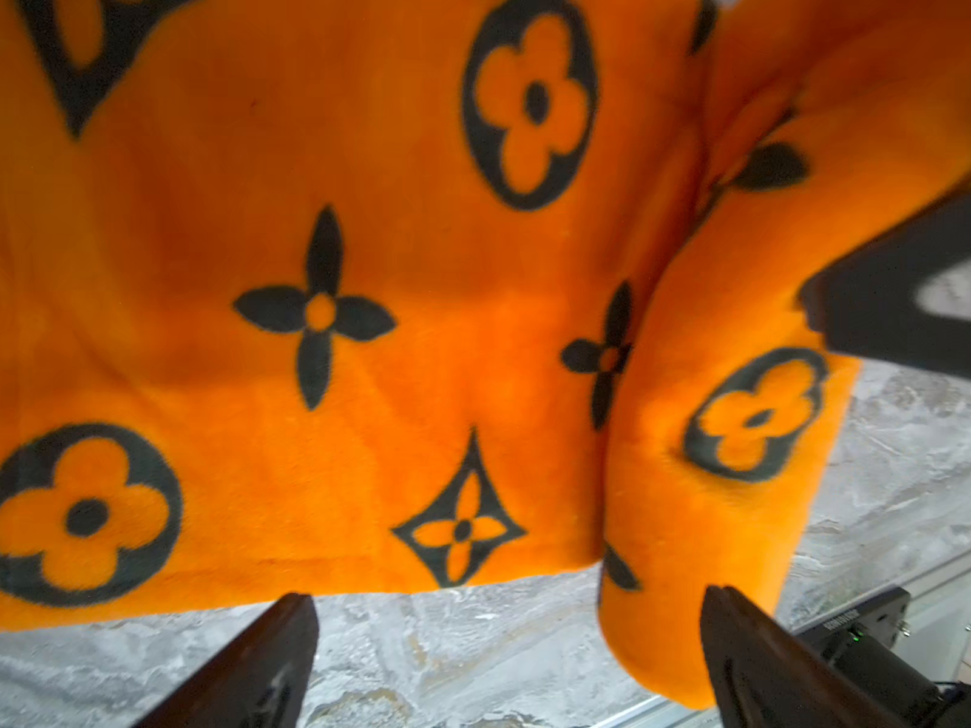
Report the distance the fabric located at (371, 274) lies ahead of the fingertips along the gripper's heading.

about 7.6cm

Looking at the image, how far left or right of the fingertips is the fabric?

left: 4.9cm

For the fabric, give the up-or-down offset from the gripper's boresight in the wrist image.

up: 5.0cm

